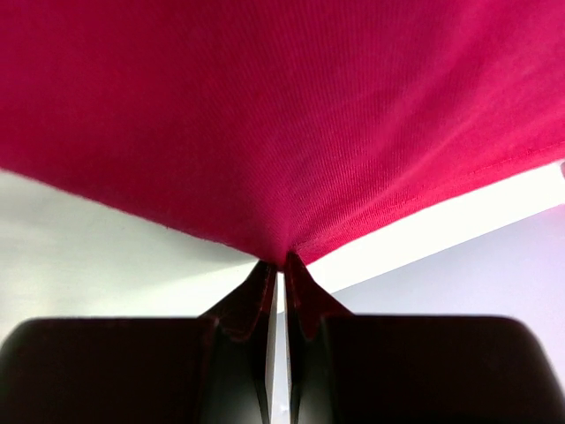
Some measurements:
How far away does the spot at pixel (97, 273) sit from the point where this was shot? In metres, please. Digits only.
0.122
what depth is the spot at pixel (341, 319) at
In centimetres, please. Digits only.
3.4
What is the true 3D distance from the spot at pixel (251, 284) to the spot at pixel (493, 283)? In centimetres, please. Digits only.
33.8
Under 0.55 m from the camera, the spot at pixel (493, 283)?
yes
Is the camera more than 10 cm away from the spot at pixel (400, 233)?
yes
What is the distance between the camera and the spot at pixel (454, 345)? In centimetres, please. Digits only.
3.2
